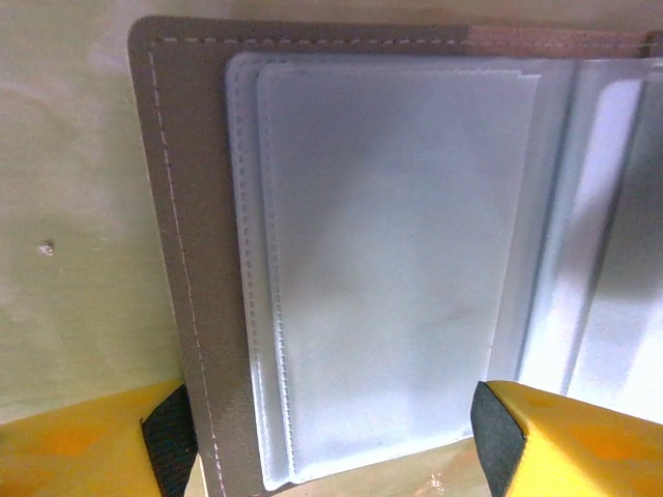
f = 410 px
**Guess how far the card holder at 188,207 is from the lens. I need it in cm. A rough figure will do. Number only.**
7

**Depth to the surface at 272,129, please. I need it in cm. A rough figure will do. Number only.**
7

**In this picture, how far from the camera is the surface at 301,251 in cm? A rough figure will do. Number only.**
8

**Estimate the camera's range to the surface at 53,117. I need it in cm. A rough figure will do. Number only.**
6

